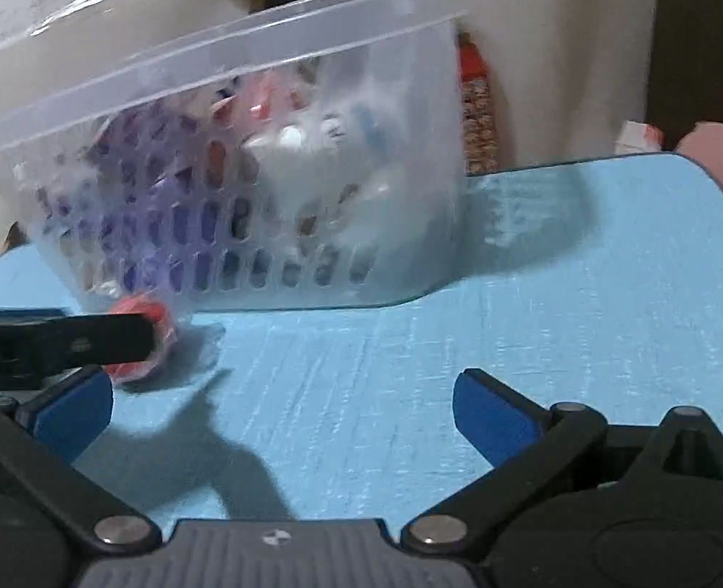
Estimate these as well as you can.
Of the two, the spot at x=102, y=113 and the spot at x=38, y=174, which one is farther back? The spot at x=38, y=174.
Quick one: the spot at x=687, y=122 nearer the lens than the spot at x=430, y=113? No.
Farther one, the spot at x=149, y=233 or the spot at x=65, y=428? The spot at x=149, y=233.
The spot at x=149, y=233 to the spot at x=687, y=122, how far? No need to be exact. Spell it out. One hundred four centimetres.
